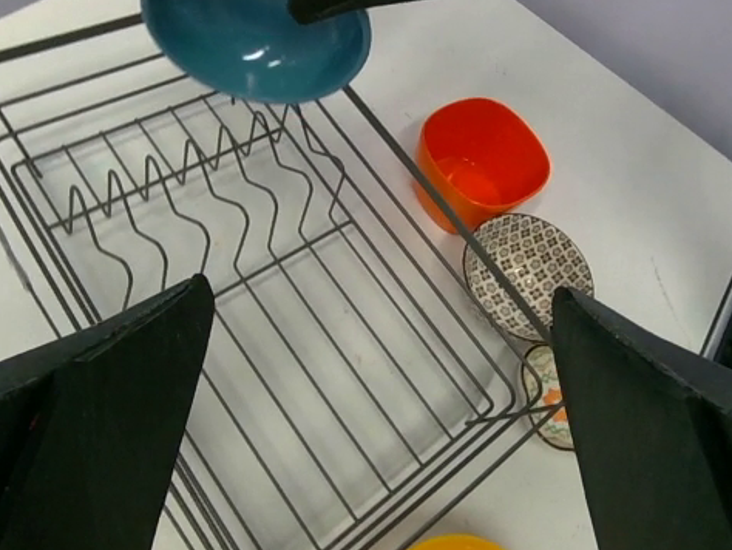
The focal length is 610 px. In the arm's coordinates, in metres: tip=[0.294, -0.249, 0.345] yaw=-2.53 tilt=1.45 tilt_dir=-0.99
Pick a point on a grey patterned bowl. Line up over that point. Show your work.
Grey patterned bowl: at (532, 251)
Going straight down, the gripper lands at: (269, 494)
Gap right in the picture ~ 0.196 m
Gap up in the picture ~ 0.201 m
Picture right, in the arm's axes = (cos(yaw), sin(yaw)) = (cos(-2.53), sin(-2.53)) = (-0.819, -0.574)
Picture up, in the arm's axes = (-sin(yaw), cos(yaw)) = (0.574, -0.819)
Move = gap right * picture right + gap up * picture up = 0.196 * (-0.819, -0.574) + 0.201 * (0.574, -0.819) = (-0.045, -0.277) m
Target = tip + move = (0.294, -0.249) + (-0.045, -0.277) = (0.249, -0.526) m
Distance to move = sqrt((-0.045)**2 + (-0.277)**2) = 0.281 m
Lined up before the move (within 0.02 m)? 0.281 >= 0.02, so no
